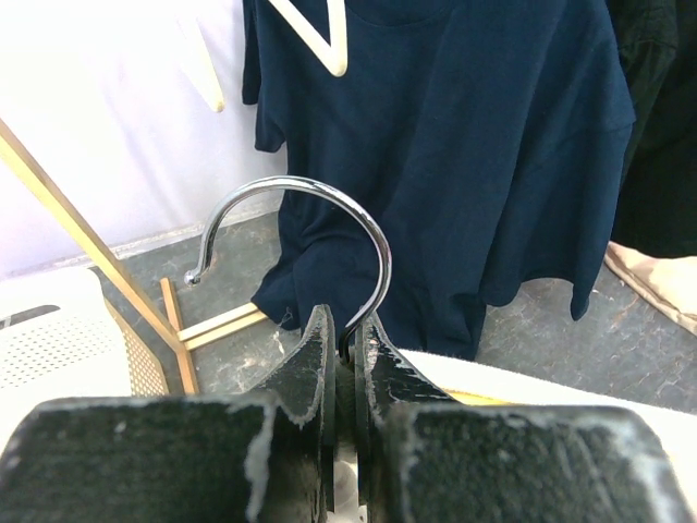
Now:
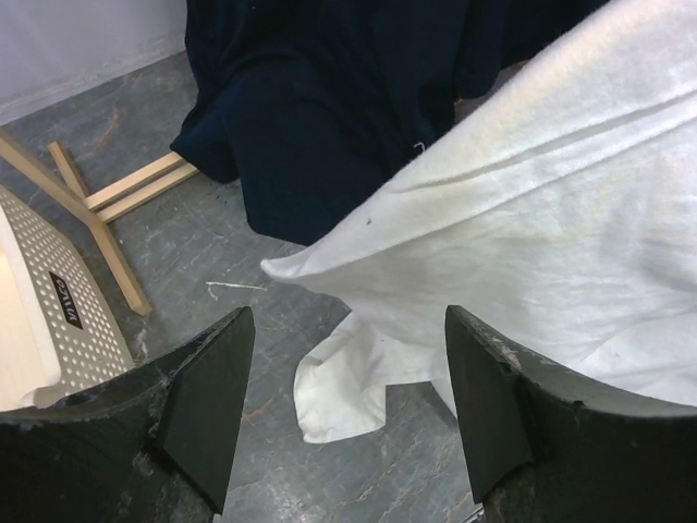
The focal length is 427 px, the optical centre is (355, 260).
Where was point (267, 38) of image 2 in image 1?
[340, 224]
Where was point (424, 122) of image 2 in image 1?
[454, 313]
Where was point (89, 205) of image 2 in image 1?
[181, 337]
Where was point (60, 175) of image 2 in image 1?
[163, 304]
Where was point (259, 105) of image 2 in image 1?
[326, 275]
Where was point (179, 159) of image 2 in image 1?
[255, 309]
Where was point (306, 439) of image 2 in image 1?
out of view
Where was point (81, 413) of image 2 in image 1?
on the gripper
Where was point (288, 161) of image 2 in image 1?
[342, 323]
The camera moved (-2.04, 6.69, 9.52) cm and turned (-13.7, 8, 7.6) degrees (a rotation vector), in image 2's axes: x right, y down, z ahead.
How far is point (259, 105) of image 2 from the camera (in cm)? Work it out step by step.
Match in image 1: (326, 275)
Lens distortion: small
Without the rotation = (326, 275) rotated by (13.7, -8, -7.6) degrees = (259, 179)
Shift in y = 179 - 105 = 74 px
Pixels from centre = 179 - 260 = -81 px
Depth = (focal length * move down - pixels from centre * move ahead) / shift = (427 * 6.69 - (-81) * 9.52) / 74 = (2856.63 - (-771.12)) / 74 = 3627.75 / 74 = 49.0 cm
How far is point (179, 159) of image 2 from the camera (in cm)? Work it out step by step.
Match in image 1: (255, 309)
Lens distortion: small
Without the rotation = (255, 309) rotated by (13.7, -8, -7.6) degrees = (191, 224)
Shift in y = 224 - 159 = 65 px
Pixels from centre = 224 - 260 = -36 px
Depth = (focal length * move down - pixels from centre * move ahead) / shift = (427 * 6.69 - (-36) * 9.52) / 65 = (2856.63 - (-342.72)) / 65 = 3199.35 / 65 = 49.2 cm
